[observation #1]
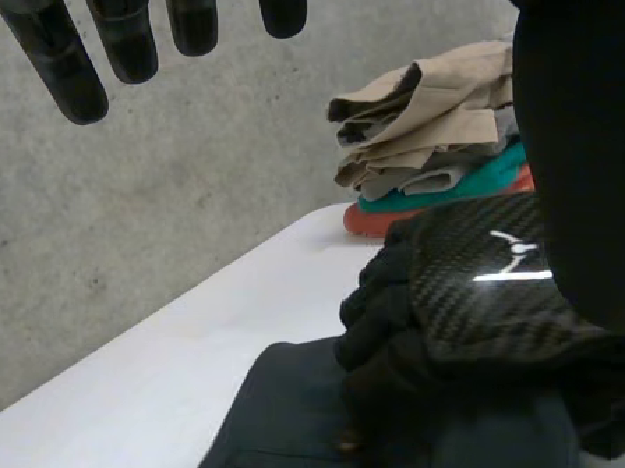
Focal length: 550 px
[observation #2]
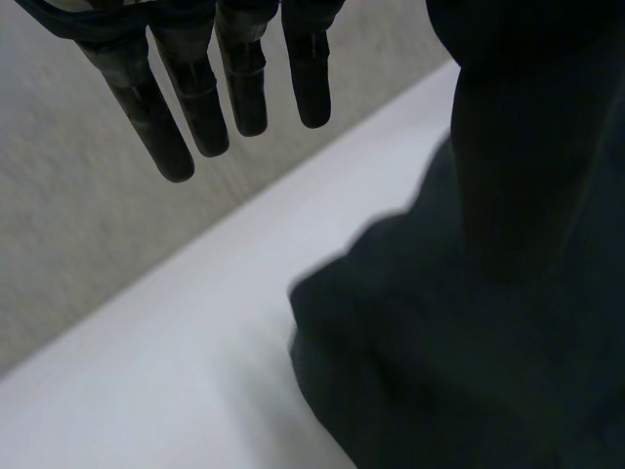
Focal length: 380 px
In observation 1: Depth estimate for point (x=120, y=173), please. about 72.5cm
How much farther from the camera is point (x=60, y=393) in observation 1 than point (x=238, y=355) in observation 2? 26.3cm
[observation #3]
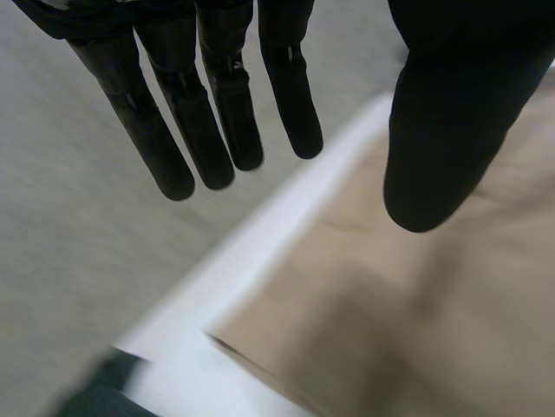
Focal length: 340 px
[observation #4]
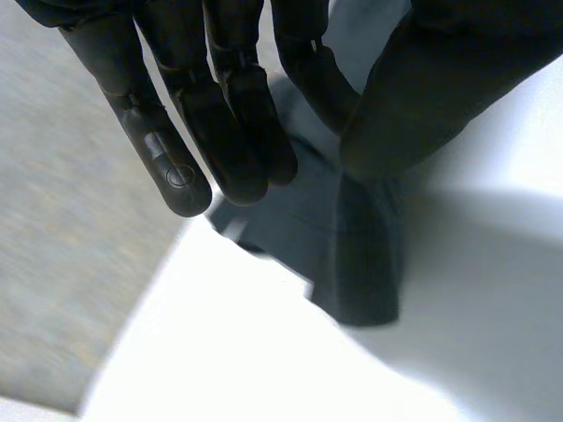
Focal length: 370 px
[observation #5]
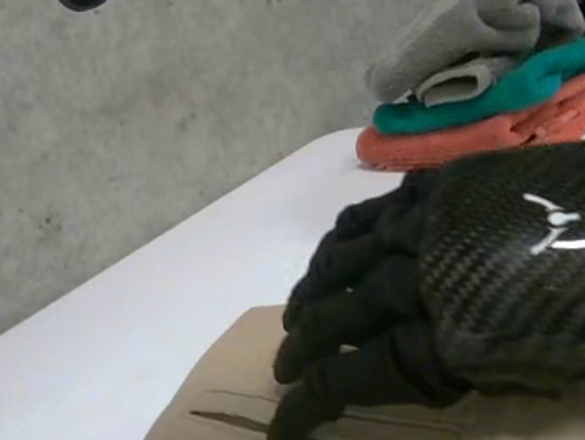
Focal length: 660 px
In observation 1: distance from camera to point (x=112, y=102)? about 72.1cm
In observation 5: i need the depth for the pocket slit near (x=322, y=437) about 23.0cm
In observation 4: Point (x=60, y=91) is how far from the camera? about 55.0cm
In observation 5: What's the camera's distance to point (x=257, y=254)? about 61.4cm
